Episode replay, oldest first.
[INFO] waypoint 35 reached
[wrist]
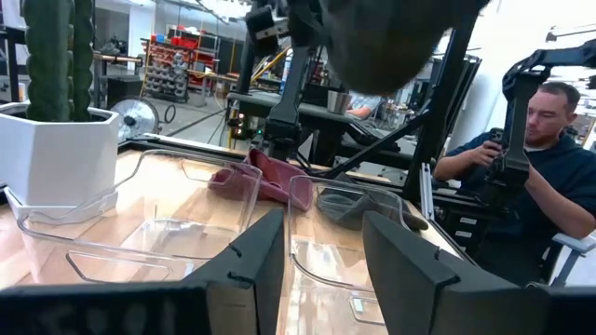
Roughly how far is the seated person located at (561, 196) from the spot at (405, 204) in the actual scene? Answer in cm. 81.0 cm
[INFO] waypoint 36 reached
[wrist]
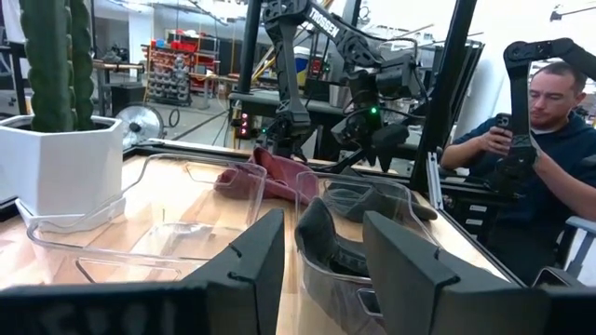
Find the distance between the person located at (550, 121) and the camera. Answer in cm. 122.0 cm
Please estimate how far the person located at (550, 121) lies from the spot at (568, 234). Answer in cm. 45.5 cm
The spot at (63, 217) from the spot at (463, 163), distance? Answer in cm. 140.7 cm
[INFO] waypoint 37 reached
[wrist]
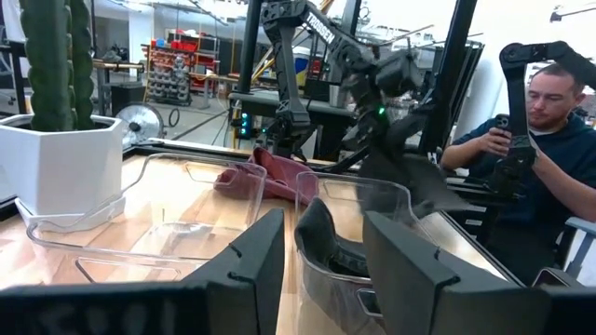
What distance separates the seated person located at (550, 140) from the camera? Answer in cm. 121.9 cm
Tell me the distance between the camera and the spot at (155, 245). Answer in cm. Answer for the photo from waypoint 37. 41.0 cm
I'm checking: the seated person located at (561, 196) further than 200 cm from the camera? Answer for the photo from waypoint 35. no
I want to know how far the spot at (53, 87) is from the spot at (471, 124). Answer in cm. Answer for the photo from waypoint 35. 448.9 cm
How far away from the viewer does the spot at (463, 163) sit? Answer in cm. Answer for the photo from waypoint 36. 133.8 cm
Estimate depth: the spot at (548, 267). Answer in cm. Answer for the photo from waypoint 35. 115.6 cm
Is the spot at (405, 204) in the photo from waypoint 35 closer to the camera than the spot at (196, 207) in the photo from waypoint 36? no
